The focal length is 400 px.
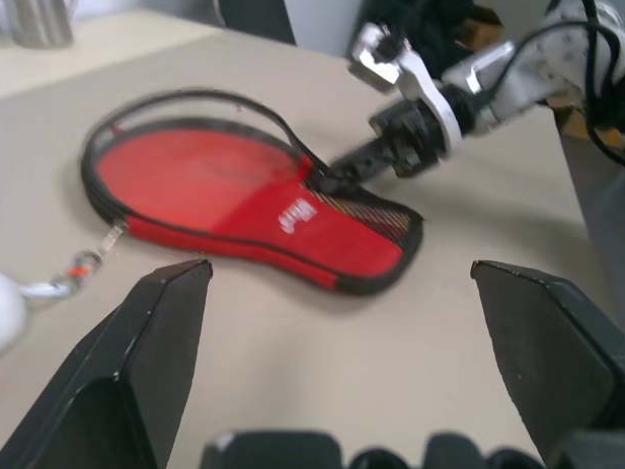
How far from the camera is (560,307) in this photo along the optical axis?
6.9 cm

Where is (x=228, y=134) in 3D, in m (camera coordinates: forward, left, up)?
(0.395, 0.083, 0.099)

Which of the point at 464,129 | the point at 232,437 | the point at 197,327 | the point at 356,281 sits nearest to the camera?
the point at 232,437

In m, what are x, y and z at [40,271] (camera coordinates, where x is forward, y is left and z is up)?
(0.249, 0.174, -0.024)

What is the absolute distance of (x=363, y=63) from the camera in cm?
30.2

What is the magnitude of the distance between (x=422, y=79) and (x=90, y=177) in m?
0.262

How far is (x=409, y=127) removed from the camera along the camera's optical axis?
1.000ft

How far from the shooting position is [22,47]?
1.940 ft

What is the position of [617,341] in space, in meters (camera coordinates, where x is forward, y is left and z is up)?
(0.062, -0.048, -0.017)

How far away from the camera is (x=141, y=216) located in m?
0.268

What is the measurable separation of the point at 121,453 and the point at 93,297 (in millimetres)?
205

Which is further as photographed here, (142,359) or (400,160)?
(400,160)

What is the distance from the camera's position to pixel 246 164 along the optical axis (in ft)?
1.171

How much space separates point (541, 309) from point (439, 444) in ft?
0.115

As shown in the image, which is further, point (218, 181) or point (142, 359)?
point (218, 181)

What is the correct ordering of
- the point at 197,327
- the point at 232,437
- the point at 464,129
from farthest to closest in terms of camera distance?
the point at 464,129
the point at 197,327
the point at 232,437

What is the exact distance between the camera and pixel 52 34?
0.591 m

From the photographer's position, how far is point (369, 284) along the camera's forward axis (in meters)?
0.244

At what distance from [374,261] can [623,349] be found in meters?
0.196

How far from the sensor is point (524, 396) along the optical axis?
0.078m

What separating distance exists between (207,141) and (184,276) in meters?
0.321

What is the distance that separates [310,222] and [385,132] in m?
0.102

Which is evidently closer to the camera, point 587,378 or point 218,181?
point 587,378
